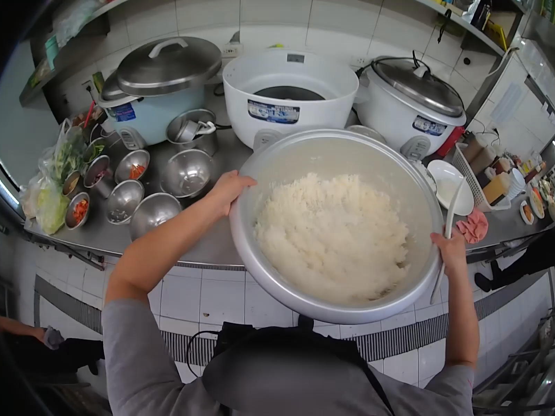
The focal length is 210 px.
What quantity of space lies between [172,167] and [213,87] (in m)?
0.551

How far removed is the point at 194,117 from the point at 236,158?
23.5cm

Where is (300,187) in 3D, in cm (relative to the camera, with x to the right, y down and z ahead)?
(6.4, -5.7, 58.6)

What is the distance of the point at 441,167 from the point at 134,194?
1.104 meters

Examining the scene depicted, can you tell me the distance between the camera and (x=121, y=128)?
1.885ft

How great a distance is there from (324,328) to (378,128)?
3.895 feet

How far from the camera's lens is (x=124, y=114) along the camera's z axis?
0.531 meters

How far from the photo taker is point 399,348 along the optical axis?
3.613ft

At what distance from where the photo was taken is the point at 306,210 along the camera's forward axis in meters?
0.550

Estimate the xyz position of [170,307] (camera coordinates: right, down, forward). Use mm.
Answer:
(-741, 663, 1197)

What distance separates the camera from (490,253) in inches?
51.10

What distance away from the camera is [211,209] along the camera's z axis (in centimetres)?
34.2

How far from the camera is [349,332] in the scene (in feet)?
3.839

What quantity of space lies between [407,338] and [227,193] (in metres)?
1.612

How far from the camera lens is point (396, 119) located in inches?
23.27

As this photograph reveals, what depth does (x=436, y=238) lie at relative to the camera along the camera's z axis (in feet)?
1.106

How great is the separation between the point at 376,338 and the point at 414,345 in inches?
14.14

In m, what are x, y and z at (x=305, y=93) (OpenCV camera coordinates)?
(0.099, -0.444, 0.740)
